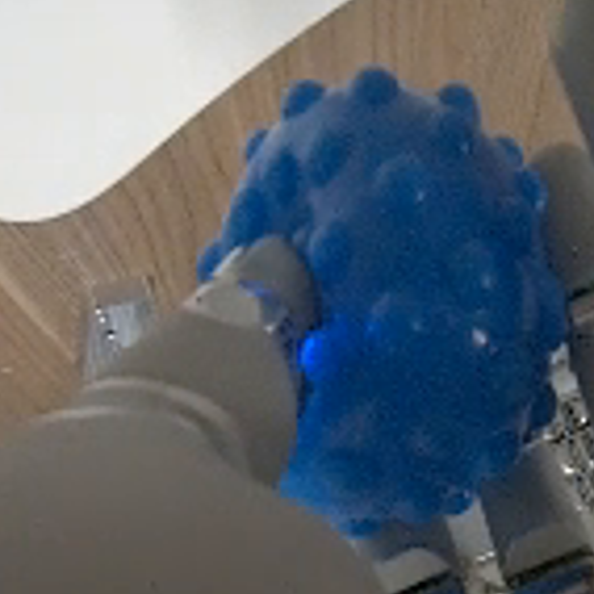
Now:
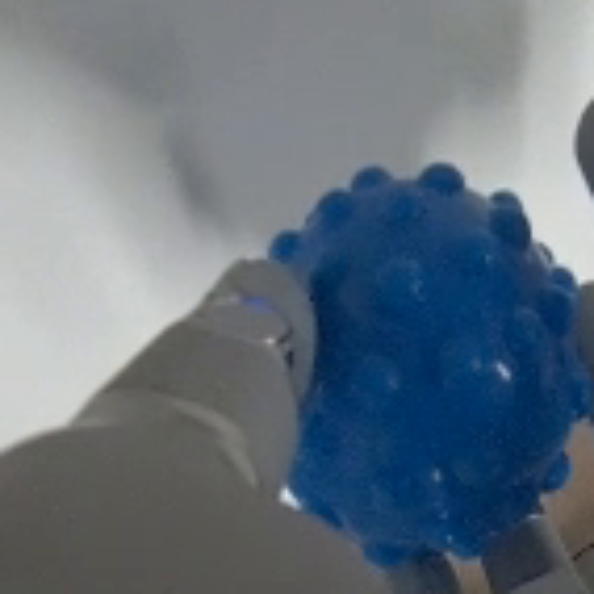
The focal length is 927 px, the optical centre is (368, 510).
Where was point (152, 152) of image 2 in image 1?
out of view
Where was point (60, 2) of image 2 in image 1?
out of view
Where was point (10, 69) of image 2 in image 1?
out of view
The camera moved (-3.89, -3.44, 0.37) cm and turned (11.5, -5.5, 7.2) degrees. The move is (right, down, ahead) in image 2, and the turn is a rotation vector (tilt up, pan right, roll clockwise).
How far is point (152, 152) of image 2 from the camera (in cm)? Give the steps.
Same point in image 1: out of view, so can't triangulate
Depth ≈ 16.3 cm
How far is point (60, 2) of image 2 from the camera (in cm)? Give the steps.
Same point in image 1: out of view, so can't triangulate
Depth ≈ 13.3 cm
